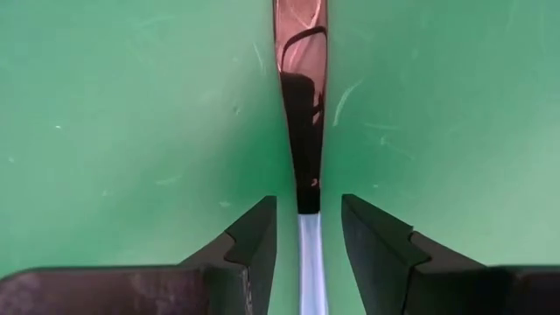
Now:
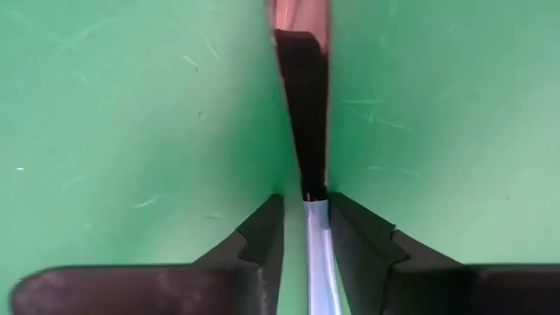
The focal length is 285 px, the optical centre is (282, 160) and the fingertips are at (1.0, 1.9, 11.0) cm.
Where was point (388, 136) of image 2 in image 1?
[392, 157]
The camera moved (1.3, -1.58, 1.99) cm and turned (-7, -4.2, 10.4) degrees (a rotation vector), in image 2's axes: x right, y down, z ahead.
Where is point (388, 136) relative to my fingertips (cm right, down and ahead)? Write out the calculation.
Match in image 1: (392, 157)
Lens distortion: small
With the camera's turn undone = (392, 157) rotated by (7, 4.2, -10.4) degrees = (413, 99)
Parallax in y = 99 - 136 = -37 px
Pixels from centre = 99 - 160 = -61 px
Depth = (focal length * move down - pixels from centre * move ahead) / parallax = (285 * (-1.58) - (-61) * 1.99) / (-37) = (-450.3 - (-121.39)) / (-37) = -328.91 / (-37) = 8.9 cm
Right of the camera = (x - centre x) * depth / focal length = (388 - 282) * 8.9 / 285 = 3.3 cm
Down from the camera = (y - centre y) * depth / focal length = (136 - 160) * 8.9 / 285 = -0.7 cm
From the fingertips = (right, down, depth) - fingertips = (3.3, -0.7, 8.9) - (1.0, 1.9, 11.0) = (2.3, -2.6, -2.1) cm
Would the fingertips close on that exact spot? no
